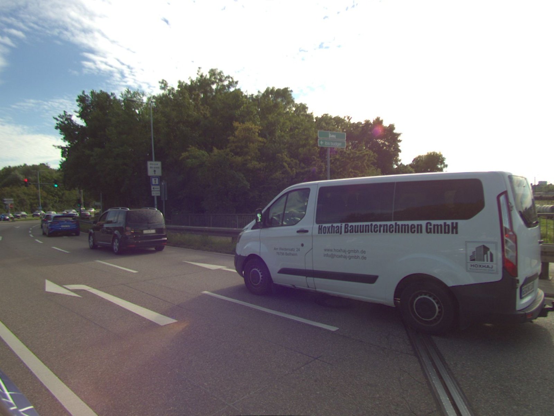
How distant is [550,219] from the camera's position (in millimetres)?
3542

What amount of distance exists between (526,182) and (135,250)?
424 inches

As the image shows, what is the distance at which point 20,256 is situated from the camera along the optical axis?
39.5 feet

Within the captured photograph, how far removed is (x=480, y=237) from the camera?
3.75 metres

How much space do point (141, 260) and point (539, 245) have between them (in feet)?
32.9

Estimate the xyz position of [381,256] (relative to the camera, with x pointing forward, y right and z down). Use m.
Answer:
(4.45, 1.33, 0.60)

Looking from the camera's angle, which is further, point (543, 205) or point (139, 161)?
point (139, 161)

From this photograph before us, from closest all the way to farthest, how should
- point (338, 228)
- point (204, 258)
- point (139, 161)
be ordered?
point (338, 228)
point (204, 258)
point (139, 161)

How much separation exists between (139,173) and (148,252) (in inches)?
665

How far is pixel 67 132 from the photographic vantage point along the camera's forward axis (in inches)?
1357

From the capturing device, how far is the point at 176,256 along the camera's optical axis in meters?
11.5

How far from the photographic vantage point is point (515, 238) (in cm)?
357

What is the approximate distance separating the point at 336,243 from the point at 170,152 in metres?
22.0

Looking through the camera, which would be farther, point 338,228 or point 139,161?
point 139,161

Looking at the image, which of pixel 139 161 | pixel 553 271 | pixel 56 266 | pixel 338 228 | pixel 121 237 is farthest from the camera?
pixel 139 161

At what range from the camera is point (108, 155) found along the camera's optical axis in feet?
90.9

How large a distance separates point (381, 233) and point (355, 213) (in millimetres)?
712

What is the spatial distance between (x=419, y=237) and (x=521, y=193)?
1101 mm

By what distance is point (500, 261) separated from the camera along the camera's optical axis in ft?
11.9

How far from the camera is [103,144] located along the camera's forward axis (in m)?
30.8

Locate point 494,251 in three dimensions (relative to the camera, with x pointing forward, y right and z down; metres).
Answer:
(3.67, 2.28, 0.45)

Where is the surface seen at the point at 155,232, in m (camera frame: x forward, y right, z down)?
(11.93, -4.23, 0.83)

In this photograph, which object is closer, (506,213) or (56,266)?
(506,213)
